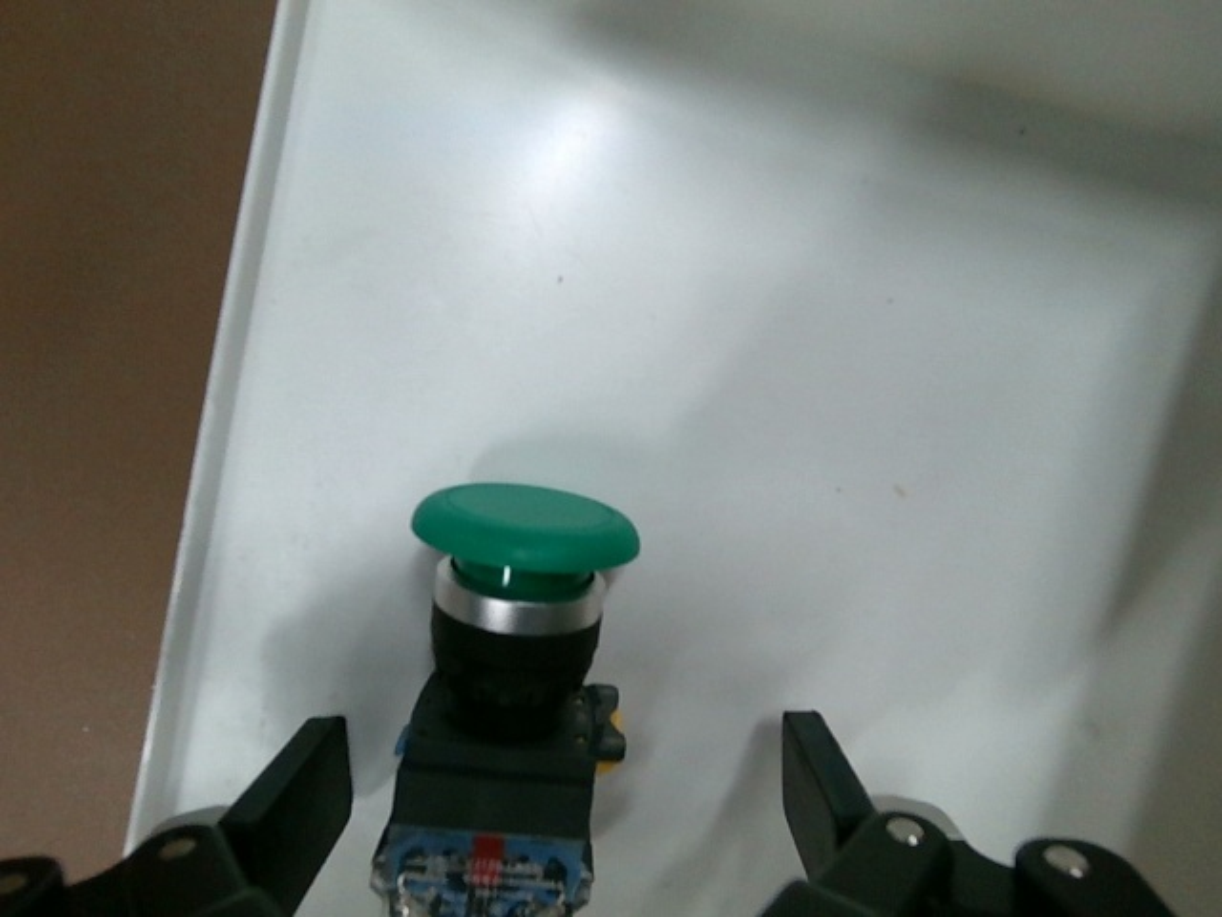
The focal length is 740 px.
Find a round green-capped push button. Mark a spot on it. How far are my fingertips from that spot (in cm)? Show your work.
Where the fingertips would meet: at (566, 730), depth ≈ 16.4 cm
Round green-capped push button: at (503, 530), depth ≈ 11.3 cm
Forward = object depth - fingertip depth = 11.3 - 16.4 = -5.1 cm
Right of the fingertips ≈ -0.6 cm
Down from the fingertips ≈ -4.9 cm
Total distance = sqrt(forward^2 + right^2 + down^2) = sqrt((-5.1)^2 + (-0.6)^2 + (-4.9)^2) = 7.1 cm
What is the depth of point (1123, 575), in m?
0.155
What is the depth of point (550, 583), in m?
0.117
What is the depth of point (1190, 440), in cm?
15.1
